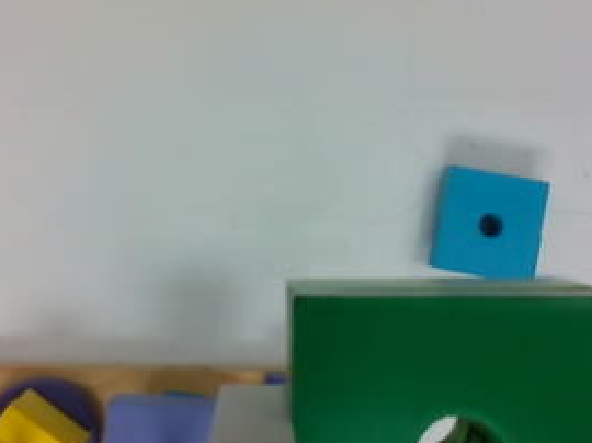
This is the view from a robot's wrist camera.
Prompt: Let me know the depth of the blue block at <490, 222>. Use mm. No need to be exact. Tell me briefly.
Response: It's roughly 474 mm from the lens.

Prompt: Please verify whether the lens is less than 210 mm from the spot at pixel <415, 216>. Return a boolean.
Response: false

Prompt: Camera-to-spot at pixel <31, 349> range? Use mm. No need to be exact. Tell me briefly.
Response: Close to 468 mm.

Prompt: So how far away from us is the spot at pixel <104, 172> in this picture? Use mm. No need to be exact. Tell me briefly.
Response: Roughly 470 mm from the viewpoint.

